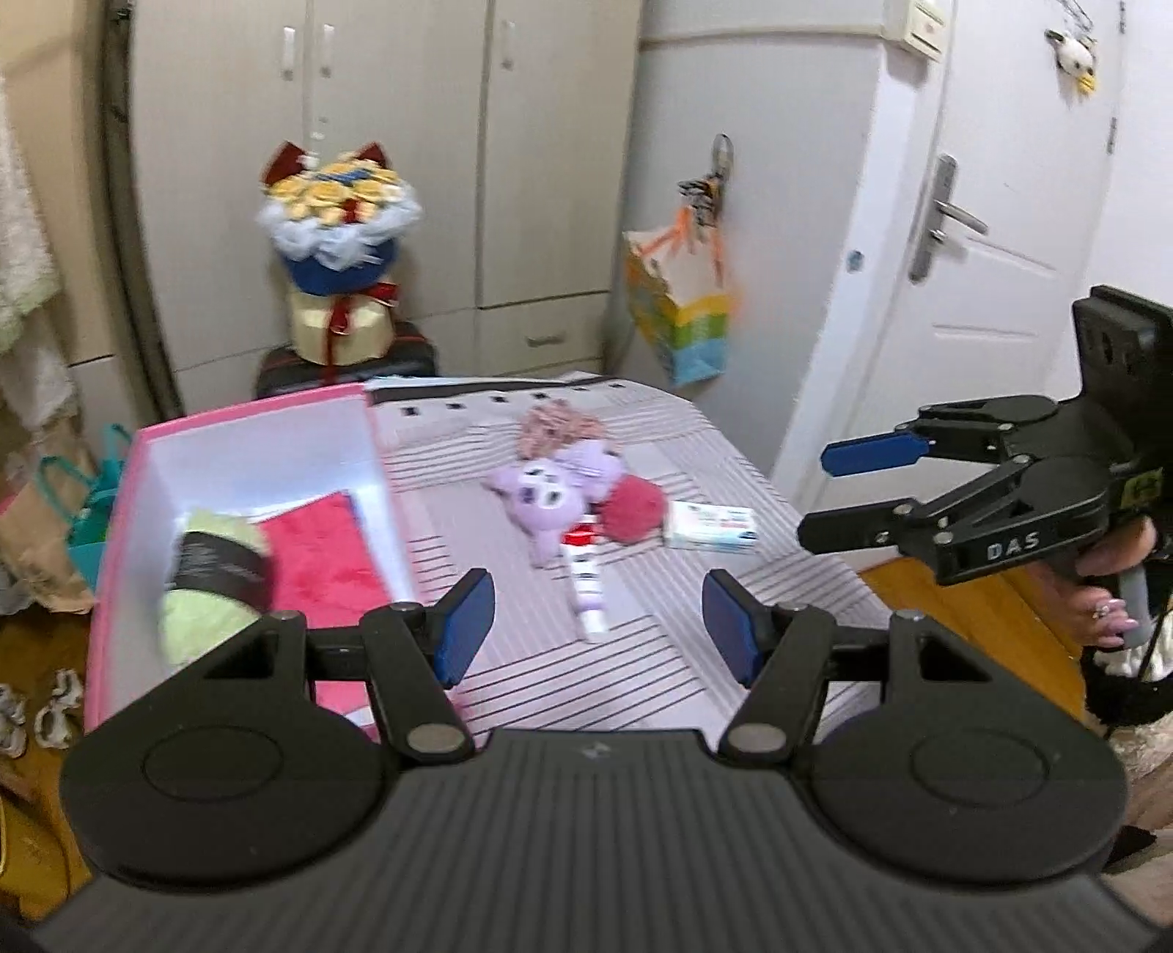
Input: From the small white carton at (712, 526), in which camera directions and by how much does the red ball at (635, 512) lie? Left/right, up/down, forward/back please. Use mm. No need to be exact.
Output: 69 millimeters to the left, 15 millimeters up, 14 millimeters back
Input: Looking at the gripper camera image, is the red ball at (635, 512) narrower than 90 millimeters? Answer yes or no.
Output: yes
